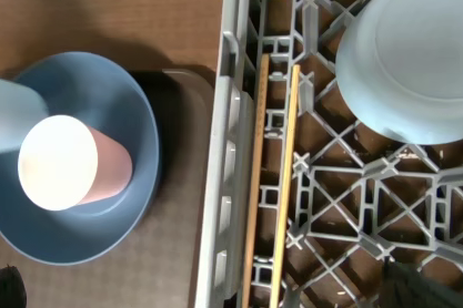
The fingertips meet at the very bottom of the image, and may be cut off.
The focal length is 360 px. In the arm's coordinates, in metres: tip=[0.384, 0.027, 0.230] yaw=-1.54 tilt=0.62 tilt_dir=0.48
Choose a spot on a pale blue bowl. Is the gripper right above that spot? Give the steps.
Pale blue bowl: pixel (442, 50)
Going straight down, the gripper lands at: (274, 236)
Offset right in the picture ~ 0.108 m
Offset up in the picture ~ 0.116 m
Picture right, in the arm's axes = (cos(yaw), sin(yaw)) = (cos(-1.54), sin(-1.54)) = (0.031, -1.000)
Picture up, in the arm's axes = (-sin(yaw), cos(yaw)) = (1.000, 0.031)
Move = offset right * picture right + offset up * picture up = 0.108 * (0.031, -1.000) + 0.116 * (1.000, 0.031) = (0.119, -0.104) m
Target = tip + move = (0.384, 0.027) + (0.119, -0.104) = (0.503, -0.077) m
Length of the move = sqrt(0.119**2 + (-0.104)**2) = 0.158 m
Lined up (within 0.02 m)? 0.158 >= 0.02, so no
